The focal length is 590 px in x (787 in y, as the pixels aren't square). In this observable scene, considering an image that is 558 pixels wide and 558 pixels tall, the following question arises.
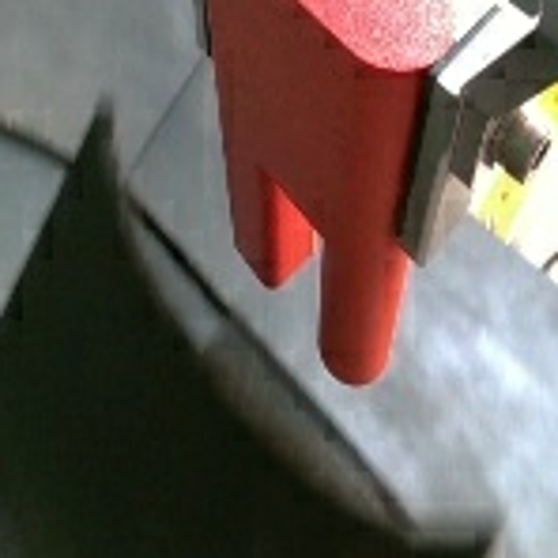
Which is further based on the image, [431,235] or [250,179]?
[250,179]

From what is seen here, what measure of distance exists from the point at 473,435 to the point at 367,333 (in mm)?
166

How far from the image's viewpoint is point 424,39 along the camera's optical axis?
0.462ft

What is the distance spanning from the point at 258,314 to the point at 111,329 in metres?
0.252

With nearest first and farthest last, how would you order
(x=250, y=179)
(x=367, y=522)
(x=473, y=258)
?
(x=367, y=522) < (x=250, y=179) < (x=473, y=258)

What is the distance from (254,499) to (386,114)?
0.077 meters

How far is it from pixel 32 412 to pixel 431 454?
0.823ft

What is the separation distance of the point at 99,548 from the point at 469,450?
0.262m

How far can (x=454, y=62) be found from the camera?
0.447 feet

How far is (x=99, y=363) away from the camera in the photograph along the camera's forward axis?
5.52 inches

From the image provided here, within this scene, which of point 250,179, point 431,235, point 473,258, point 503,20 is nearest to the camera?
point 503,20

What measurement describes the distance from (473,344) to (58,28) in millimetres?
325

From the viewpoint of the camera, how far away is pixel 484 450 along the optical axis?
13.65 inches

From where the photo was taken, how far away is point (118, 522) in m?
0.132

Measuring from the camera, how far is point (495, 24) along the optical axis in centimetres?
13.4

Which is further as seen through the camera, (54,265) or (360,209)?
(360,209)

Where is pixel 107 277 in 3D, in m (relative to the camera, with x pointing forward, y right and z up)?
(0.142, -0.041, 0.000)

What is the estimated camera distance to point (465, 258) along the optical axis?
0.434 metres

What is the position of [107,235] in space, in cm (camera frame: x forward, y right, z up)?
(14.4, -4.2, 0.8)

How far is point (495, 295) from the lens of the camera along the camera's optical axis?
1.363 ft

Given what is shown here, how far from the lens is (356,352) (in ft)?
0.745

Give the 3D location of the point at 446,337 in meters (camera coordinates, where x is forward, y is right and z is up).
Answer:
(0.392, 0.111, -0.029)

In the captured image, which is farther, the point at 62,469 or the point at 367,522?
the point at 62,469
